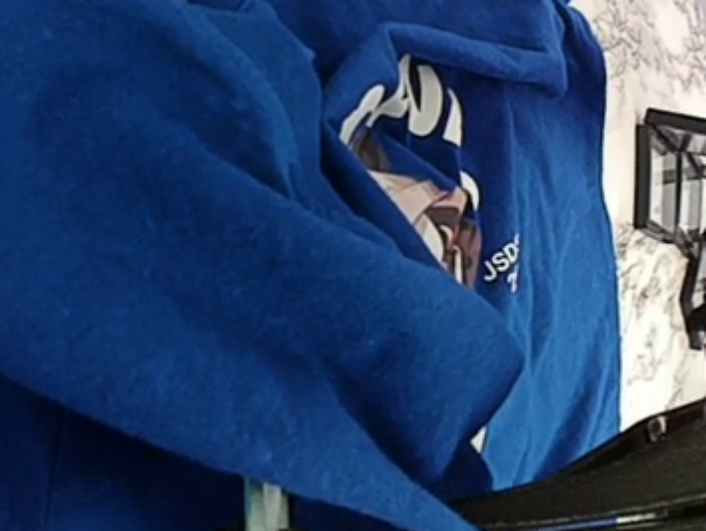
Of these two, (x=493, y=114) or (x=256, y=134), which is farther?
(x=493, y=114)

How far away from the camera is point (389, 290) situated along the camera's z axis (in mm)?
100

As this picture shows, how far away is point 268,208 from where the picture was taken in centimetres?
9.5

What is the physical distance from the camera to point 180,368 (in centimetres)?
8.7

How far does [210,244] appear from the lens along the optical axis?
9.2 cm

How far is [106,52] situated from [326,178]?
0.204ft

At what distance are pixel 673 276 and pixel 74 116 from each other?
0.48 meters

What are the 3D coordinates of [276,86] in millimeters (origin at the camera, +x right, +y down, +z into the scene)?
(-14, -33, 123)

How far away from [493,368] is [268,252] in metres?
0.04

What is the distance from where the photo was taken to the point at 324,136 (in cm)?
14.2

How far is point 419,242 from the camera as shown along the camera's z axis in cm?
14.8

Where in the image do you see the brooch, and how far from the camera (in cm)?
(262, 508), 9.2 cm

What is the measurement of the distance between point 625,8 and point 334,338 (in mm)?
410

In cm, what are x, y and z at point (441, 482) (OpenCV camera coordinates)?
(1.6, 3.6, 11.0)

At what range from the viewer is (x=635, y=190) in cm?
41.1

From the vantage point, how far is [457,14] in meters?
0.25

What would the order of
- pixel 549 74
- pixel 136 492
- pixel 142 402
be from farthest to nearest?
pixel 549 74 → pixel 136 492 → pixel 142 402

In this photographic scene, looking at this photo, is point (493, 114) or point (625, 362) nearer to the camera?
point (493, 114)
